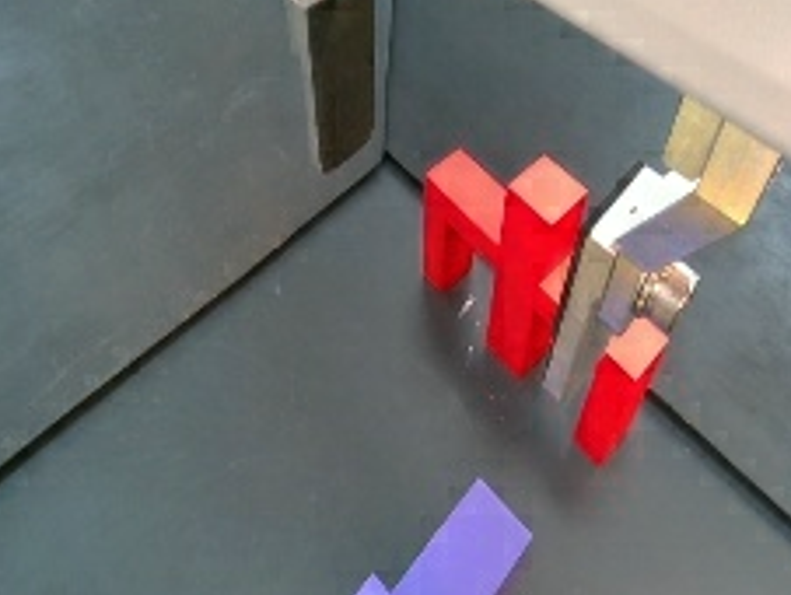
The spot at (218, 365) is 0 inches above the tabletop.
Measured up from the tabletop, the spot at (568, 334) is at 7 inches.
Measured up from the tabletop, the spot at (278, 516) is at 0 inches.
